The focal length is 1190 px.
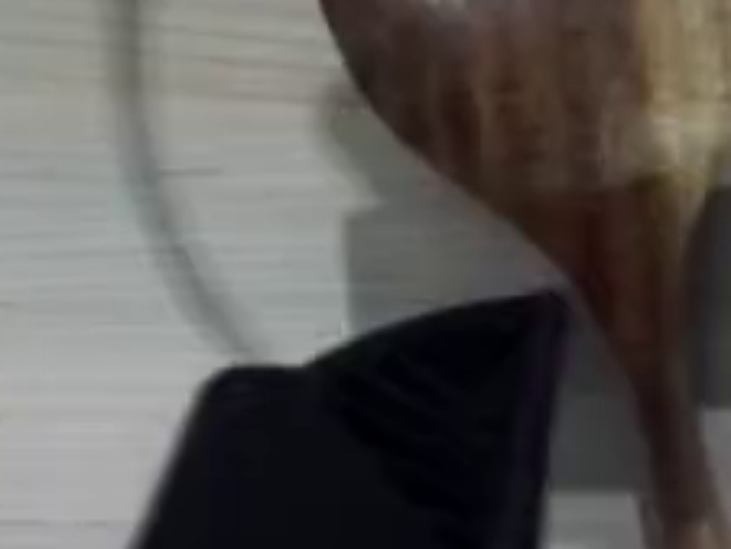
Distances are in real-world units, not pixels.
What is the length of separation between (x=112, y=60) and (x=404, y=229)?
54 millimetres

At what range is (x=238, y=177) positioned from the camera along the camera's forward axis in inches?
8.27

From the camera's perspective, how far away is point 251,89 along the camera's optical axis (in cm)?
20.3

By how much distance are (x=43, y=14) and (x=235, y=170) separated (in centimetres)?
3.8

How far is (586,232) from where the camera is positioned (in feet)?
0.665

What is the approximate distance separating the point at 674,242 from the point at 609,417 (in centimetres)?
3.7

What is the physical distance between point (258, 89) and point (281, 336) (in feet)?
0.148

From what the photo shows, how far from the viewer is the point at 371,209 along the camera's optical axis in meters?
0.208

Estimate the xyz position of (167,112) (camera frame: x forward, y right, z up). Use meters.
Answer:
(0.208, -0.032, 0.027)

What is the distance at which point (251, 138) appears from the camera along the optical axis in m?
0.207

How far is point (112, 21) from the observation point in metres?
0.203

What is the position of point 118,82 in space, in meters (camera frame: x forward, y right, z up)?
(0.207, -0.039, 0.032)

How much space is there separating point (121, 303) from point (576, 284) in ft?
0.261

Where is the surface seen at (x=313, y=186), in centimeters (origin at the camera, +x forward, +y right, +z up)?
(20.8, -0.8, 1.5)

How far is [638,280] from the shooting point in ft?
0.666

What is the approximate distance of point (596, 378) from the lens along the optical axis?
21.5 cm

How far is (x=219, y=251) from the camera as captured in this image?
0.216 m

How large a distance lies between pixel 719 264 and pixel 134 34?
10.4 cm
